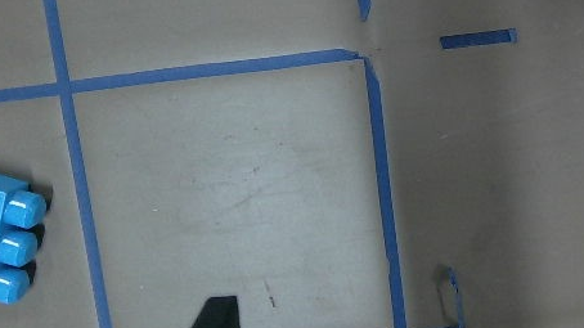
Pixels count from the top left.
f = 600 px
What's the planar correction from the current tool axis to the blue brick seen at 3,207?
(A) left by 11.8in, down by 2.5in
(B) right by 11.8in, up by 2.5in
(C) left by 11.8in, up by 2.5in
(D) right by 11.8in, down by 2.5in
A
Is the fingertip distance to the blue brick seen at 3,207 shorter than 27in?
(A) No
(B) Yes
B
